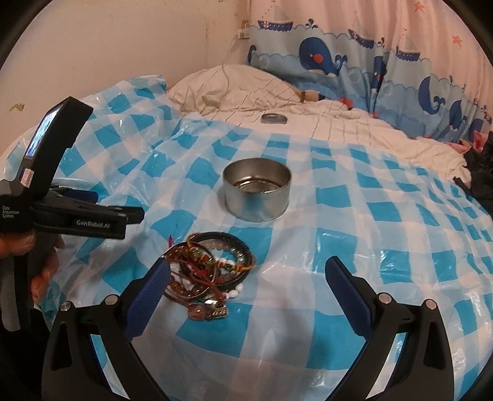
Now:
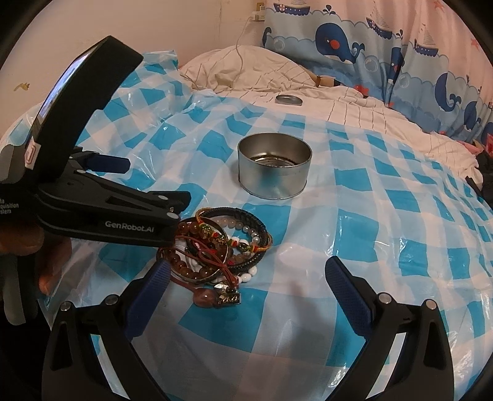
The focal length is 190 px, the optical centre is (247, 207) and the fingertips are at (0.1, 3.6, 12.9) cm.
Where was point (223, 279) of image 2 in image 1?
[212, 295]
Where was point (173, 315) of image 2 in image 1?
[171, 328]
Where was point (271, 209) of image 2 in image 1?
[255, 231]
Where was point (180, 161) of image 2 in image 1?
[171, 188]
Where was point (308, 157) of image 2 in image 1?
[288, 180]
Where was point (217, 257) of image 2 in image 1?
[206, 277]
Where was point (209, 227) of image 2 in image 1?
[199, 250]
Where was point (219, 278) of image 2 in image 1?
[209, 295]
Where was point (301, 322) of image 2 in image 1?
[284, 330]
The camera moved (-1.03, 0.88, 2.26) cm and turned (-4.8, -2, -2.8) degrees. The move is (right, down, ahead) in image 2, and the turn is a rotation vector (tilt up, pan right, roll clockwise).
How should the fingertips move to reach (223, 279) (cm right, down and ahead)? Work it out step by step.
Same point in image 1: (212, 295)
Lens distortion: small
Without the rotation = (212, 295) rotated by (4.8, 2, 2.8) degrees = (216, 274)
Shift in x = 216 - 223 = -7 px, too small to triangulate
Depth ~ 14.6 cm
Right of the camera ~ -2.0 cm
Down from the camera ~ 5.9 cm
From the fingertips = (right, down, depth) - fingertips = (-2.0, 5.9, 14.6) - (0.1, 3.6, 12.9) = (-2.1, 2.3, 1.7) cm
Between the fingers? no
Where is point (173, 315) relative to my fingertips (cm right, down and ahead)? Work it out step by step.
Same point in image 1: (171, 328)
Lens distortion: too large to triangulate
Depth ~ 11.8 cm
Right of the camera ~ -5.5 cm
Down from the camera ~ 8.2 cm
From the fingertips = (right, down, depth) - fingertips = (-5.5, 8.2, 11.8) - (0.1, 3.6, 12.9) = (-5.6, 4.6, -1.1) cm
Between the fingers? no
